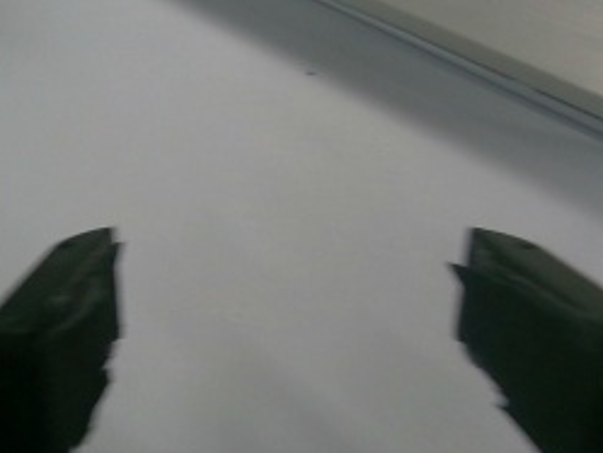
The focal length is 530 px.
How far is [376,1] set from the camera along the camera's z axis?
25.0 cm

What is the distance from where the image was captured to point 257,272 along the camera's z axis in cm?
18.9

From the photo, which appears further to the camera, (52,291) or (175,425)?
(175,425)

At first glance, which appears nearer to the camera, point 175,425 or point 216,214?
point 175,425

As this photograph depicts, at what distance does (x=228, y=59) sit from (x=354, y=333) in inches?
5.75

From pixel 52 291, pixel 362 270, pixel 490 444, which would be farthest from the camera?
pixel 362 270

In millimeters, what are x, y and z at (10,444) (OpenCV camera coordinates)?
(-39, 29, 65)

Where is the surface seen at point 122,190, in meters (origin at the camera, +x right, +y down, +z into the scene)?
(-0.074, -0.015, 0.209)

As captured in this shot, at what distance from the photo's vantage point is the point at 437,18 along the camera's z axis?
241mm

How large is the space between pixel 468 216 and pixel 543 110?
6.5cm

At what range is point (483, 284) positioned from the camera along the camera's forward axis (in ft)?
0.30

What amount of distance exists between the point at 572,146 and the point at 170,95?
17.0 centimetres

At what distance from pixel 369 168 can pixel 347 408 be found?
0.10 meters

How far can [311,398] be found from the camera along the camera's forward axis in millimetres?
165

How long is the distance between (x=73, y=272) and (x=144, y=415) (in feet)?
0.33

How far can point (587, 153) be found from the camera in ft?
0.71

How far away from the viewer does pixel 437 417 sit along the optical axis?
0.16m

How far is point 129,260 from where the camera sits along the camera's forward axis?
19.2cm

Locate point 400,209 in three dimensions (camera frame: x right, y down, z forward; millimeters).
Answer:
(37, -6, 204)

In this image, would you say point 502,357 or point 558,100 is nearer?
point 502,357

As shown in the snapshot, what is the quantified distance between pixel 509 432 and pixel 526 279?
0.314 ft

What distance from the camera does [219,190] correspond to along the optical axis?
209 millimetres

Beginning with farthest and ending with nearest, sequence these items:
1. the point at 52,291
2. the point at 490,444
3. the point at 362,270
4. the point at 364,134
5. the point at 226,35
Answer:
the point at 226,35
the point at 364,134
the point at 362,270
the point at 490,444
the point at 52,291
